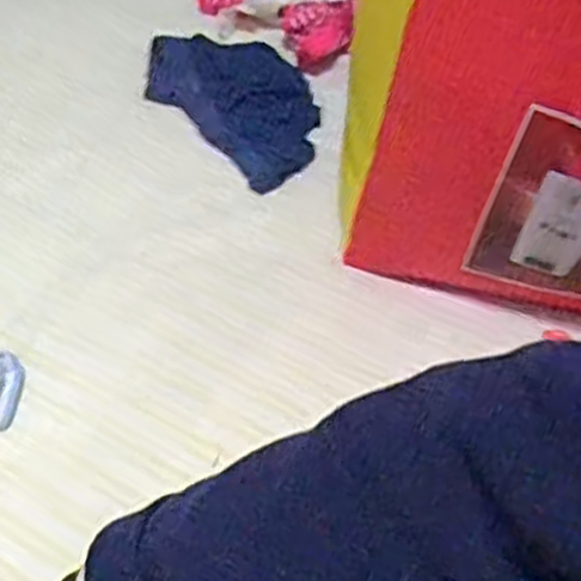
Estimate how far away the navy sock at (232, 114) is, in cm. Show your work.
Edges: (155, 36), (306, 168)
Real size ≈ 18.9 cm
Size in pixels = √((306 − 155)² + (168 − 36)²) = 201 px
Focal length ≈ 860 px
Distance from the camera = focal length × real size / size in pixels = 860 × 18.9 / 201 = 80.9 cm
